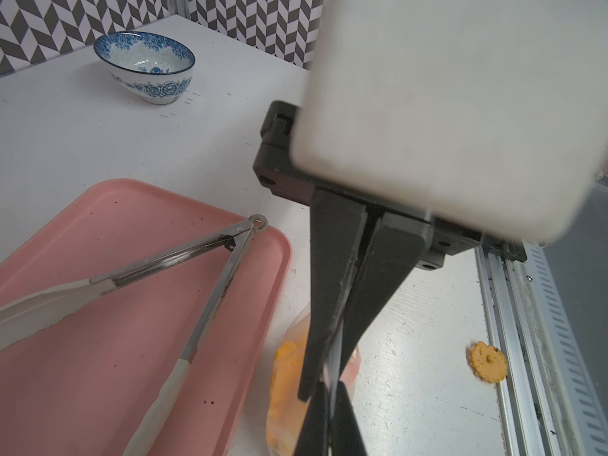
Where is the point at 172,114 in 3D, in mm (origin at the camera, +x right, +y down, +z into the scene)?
(-194, -156, 400)

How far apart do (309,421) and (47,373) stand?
226 millimetres

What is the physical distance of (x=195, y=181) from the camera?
32.1cm

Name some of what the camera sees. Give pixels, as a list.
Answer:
- bag (286,379)

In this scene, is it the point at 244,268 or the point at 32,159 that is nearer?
the point at 244,268

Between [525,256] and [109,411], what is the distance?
1.485ft

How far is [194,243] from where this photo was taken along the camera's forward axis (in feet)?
0.825

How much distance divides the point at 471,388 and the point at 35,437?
327mm

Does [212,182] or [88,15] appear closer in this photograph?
[212,182]

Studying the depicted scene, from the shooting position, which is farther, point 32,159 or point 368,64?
point 32,159

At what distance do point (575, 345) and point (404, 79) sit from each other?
36.5cm

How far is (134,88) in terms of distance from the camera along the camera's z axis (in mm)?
378

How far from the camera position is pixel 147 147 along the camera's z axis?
0.350 m

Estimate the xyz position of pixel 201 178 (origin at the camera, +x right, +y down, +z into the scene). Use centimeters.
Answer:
(-12.5, -5.6, 32.6)

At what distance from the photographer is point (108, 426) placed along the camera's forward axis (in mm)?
173

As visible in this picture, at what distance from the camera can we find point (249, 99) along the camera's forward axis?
17.85 inches

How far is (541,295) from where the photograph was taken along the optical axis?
0.284 metres

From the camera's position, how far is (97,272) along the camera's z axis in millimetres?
237
